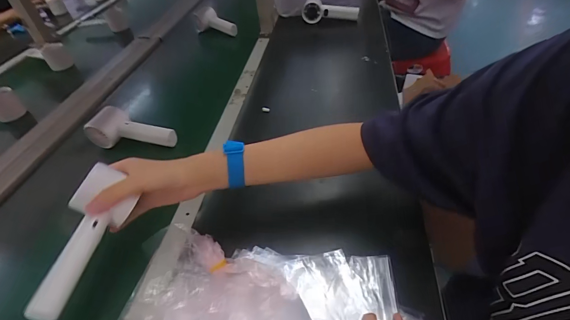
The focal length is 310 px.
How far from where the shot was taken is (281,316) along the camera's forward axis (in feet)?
1.012

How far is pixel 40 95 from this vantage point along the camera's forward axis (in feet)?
3.145

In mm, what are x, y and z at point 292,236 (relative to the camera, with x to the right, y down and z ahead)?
(11, 112, 457)

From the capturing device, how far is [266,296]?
12.30 inches

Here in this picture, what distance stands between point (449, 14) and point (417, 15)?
0.129 meters

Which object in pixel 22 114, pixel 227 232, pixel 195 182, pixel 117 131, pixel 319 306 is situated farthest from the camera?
pixel 22 114

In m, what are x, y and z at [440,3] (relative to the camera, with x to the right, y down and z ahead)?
(0.526, -0.532, 1.047)

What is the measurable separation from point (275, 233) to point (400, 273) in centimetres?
18.0

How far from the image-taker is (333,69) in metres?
0.996

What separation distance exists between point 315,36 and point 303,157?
0.561 meters

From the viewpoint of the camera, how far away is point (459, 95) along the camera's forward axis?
272 millimetres

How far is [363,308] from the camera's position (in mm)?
332

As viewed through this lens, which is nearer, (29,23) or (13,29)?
(29,23)

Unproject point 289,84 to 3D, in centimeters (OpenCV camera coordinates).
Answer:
(1.4, -23.6, 96.2)

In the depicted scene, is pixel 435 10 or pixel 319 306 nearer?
pixel 319 306

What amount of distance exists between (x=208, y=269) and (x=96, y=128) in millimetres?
355

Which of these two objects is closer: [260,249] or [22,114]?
[260,249]

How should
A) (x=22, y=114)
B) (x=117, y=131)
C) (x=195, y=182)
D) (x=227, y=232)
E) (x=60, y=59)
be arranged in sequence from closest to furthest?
(x=195, y=182) → (x=227, y=232) → (x=117, y=131) → (x=22, y=114) → (x=60, y=59)

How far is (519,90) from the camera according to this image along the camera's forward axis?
23.2 cm

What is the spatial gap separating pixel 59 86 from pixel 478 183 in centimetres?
109.5

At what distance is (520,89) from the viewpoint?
23.1cm

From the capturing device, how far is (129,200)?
0.343 metres

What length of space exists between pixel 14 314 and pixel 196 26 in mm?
765
